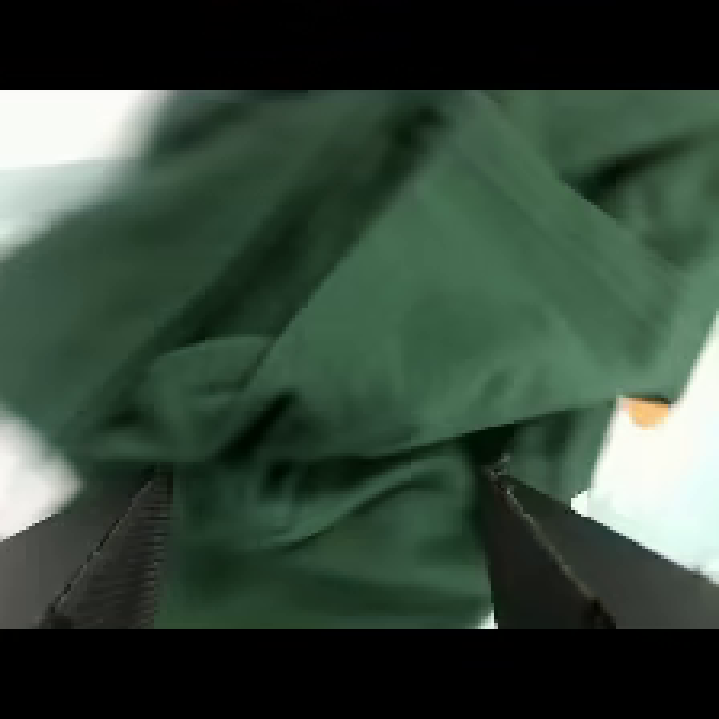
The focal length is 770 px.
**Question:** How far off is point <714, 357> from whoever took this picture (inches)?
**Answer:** 16.2 in

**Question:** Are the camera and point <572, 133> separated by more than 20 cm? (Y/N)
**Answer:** Y

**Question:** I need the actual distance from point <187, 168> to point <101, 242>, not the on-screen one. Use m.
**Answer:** 0.038 m

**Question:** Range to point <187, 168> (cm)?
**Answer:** 25.8 cm

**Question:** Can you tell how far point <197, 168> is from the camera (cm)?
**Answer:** 25.9 cm

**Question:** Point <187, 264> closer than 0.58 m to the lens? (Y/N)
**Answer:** Y

